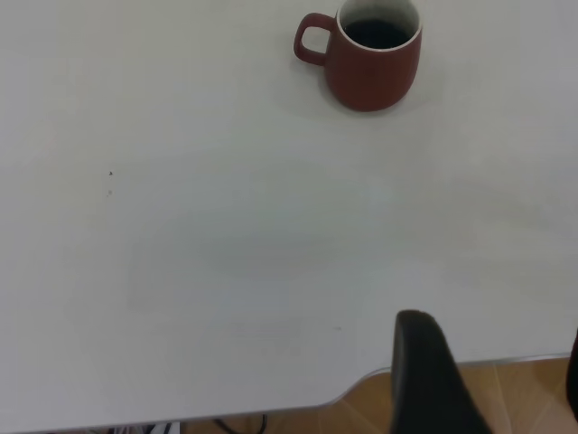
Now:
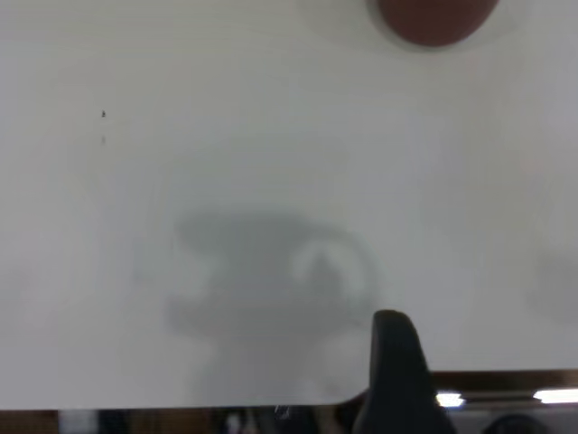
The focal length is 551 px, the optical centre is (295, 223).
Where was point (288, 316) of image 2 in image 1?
[270, 326]
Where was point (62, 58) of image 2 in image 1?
[76, 139]
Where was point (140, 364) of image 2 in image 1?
[128, 382]
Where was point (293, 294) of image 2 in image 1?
[274, 305]
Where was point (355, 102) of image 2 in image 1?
[316, 154]
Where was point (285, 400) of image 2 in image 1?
[272, 405]
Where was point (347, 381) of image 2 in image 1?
[330, 381]
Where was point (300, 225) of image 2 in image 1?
[277, 247]
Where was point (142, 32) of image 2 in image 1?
[142, 118]
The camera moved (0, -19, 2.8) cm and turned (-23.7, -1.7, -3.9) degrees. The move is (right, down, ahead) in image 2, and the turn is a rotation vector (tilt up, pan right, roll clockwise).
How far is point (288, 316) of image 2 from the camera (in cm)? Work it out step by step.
Match in image 1: (270, 326)
Lens distortion: small
With the camera's turn undone = (270, 326) rotated by (23.7, 1.7, 3.9) degrees = (287, 93)
Parallax in y = 93 - 316 = -223 px
Pixels from centre = 93 - 223 = -130 px
Depth = (focal length × move down - pixels from centre × move ahead) / parallax = (551 × (-19) - (-130) × 2.8) / (-223) = (-10469 - (-364)) / (-223) = -10105 / (-223) = 45.3 cm
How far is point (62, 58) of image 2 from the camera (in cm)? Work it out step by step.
Match in image 1: (76, 139)
Lens distortion: small
With the camera's turn undone = (76, 139) rotated by (23.7, 1.7, 3.9) degrees = (74, -141)
Parallax in y = -141 - 58 = -199 px
Pixels from centre = -141 - 223 = -364 px
Depth = (focal length × move down - pixels from centre × move ahead) / parallax = (551 × (-19) - (-364) × 2.8) / (-199) = (-10469 - (-1019.2)) / (-199) = -9449.8 / (-199) = 47.5 cm
